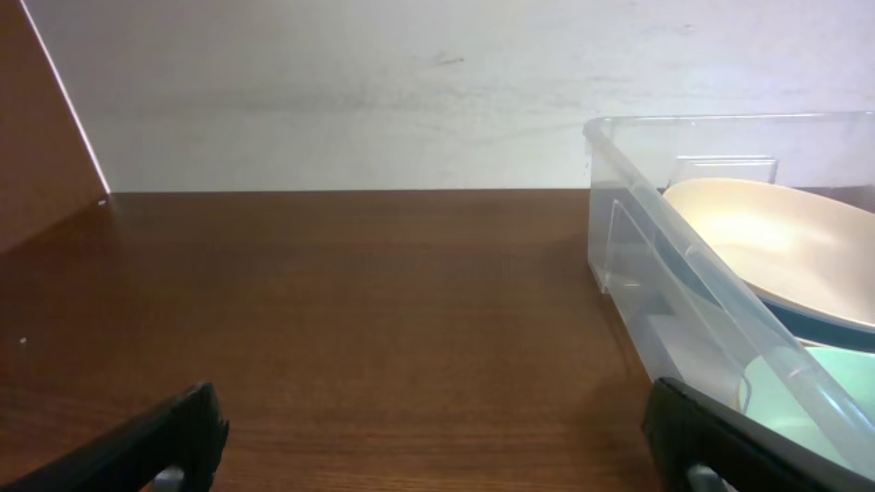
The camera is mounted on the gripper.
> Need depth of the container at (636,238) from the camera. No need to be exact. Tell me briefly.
Approximately 306 mm.
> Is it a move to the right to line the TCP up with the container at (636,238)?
yes
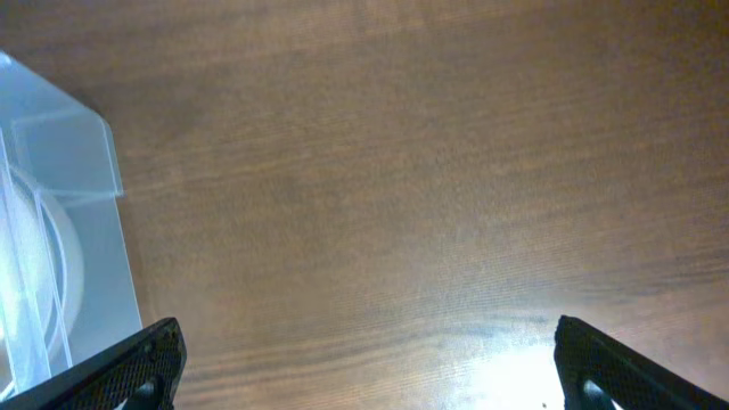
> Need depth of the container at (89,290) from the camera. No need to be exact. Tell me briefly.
Approximately 283 mm.
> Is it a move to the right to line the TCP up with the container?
no
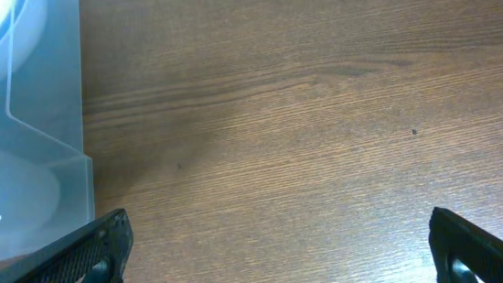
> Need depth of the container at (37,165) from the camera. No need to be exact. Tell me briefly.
Approximately 234 mm.
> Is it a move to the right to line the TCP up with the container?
no
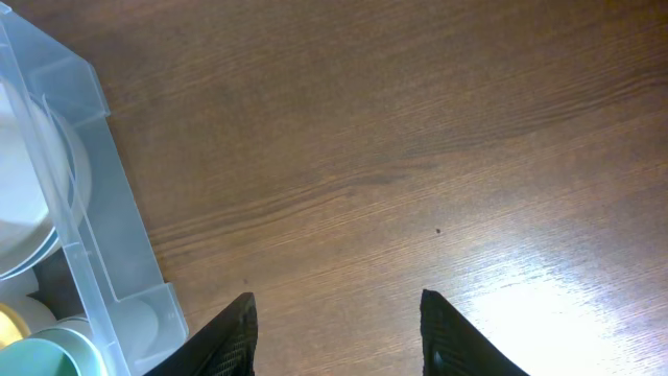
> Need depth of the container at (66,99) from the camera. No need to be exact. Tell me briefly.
Approximately 360 mm.
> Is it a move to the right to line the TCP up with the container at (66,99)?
no
